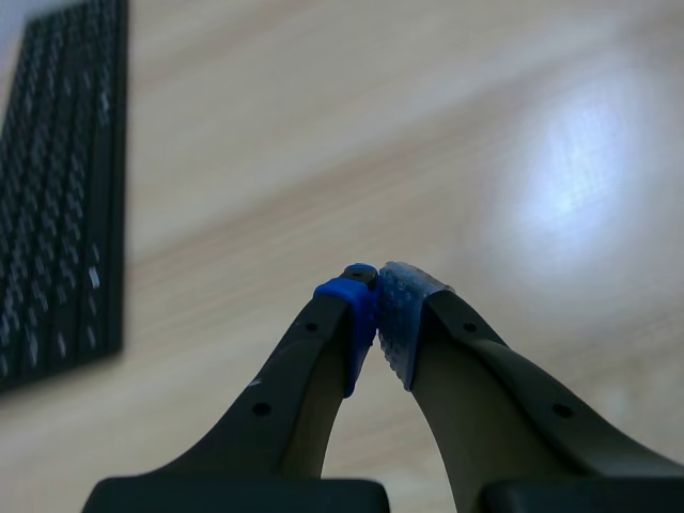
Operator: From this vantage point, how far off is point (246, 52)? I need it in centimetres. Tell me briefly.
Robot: It's roughly 33.3 centimeters from the lens.
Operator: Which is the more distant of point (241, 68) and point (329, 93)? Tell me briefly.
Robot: Point (241, 68) is more distant.
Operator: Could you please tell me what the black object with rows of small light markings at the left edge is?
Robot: It is a computer keyboard.
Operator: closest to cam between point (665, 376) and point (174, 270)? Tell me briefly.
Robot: Point (665, 376), it seems.
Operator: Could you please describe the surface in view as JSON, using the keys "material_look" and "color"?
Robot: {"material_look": "wood grain", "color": "light beige"}
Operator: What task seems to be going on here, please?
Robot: No clear task; gripper closed and empty
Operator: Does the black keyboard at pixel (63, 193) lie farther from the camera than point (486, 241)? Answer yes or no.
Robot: Yes
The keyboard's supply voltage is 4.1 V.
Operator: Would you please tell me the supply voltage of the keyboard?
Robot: The keyboard's supply voltage is 4.1 V.
